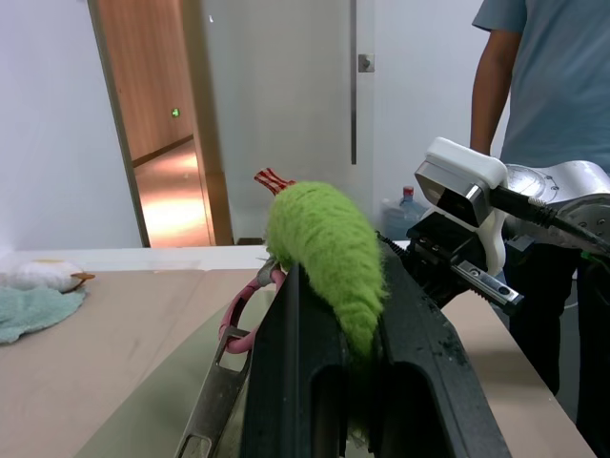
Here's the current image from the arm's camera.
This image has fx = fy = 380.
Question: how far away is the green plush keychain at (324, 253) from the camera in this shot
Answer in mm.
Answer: 70 mm, roughly.

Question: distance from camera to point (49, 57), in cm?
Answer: I'd estimate 80.5 cm.

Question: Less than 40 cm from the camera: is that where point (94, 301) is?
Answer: no

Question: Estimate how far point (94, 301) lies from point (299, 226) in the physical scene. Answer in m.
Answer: Approximately 0.541 m.

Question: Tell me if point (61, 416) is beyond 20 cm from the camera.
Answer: yes

